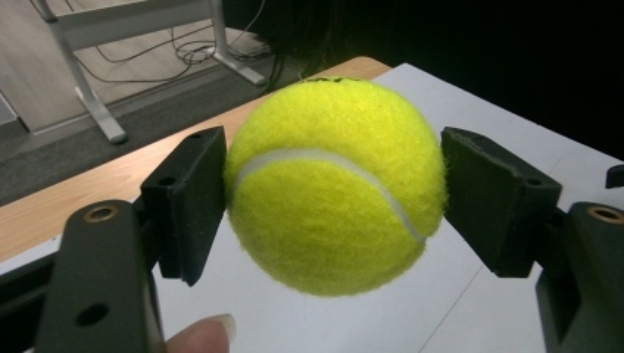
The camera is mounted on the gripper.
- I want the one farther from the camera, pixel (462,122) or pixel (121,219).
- pixel (462,122)
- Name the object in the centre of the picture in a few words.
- A tennis ball
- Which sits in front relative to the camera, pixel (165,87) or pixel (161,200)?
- pixel (161,200)
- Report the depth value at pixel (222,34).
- 1881 mm
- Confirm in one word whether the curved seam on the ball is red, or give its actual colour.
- White
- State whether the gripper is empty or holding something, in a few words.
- Holding something
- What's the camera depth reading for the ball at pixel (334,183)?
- 65 mm
